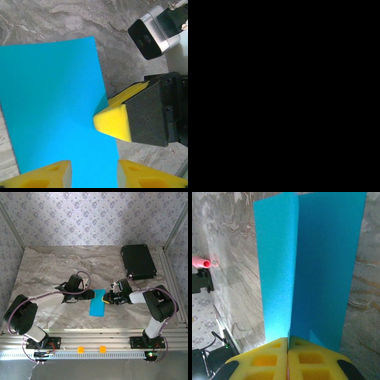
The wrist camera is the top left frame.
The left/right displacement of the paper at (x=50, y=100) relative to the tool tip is 4.0 cm to the left.
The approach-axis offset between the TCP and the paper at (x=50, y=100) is 7.3 cm.
